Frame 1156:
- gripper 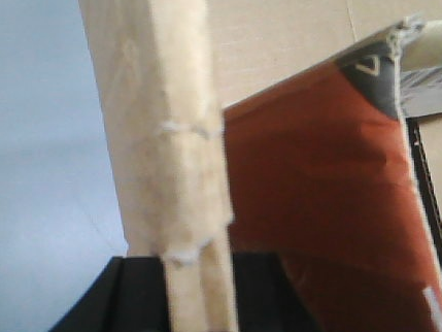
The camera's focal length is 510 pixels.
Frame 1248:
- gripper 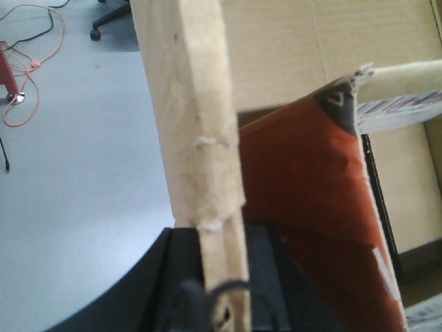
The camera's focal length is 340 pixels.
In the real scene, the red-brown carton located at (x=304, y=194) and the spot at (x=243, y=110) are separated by 13.9 cm, point to point.
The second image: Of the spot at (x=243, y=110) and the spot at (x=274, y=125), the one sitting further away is the spot at (x=243, y=110).
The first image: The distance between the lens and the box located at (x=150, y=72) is 9.3 cm.
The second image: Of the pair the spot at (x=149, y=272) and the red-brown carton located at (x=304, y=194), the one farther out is the red-brown carton located at (x=304, y=194).
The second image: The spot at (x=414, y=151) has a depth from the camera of 31.4 cm.
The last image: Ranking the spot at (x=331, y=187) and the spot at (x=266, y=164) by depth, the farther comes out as the spot at (x=266, y=164).
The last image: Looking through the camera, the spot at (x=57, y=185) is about 112.3 cm away.
